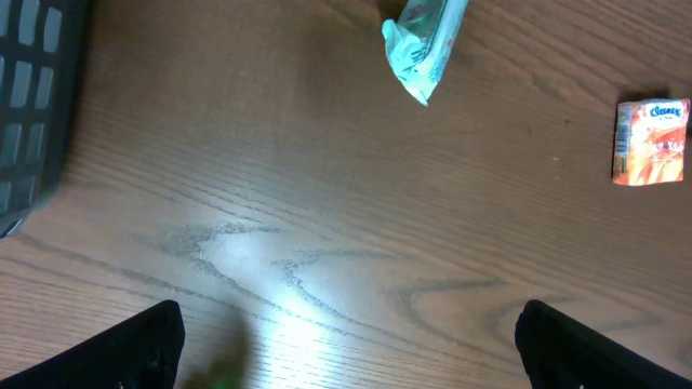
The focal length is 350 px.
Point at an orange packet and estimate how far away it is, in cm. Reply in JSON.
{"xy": [652, 119], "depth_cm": 31.9}
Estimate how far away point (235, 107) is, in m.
0.287
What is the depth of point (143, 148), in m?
0.284
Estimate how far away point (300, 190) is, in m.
0.306
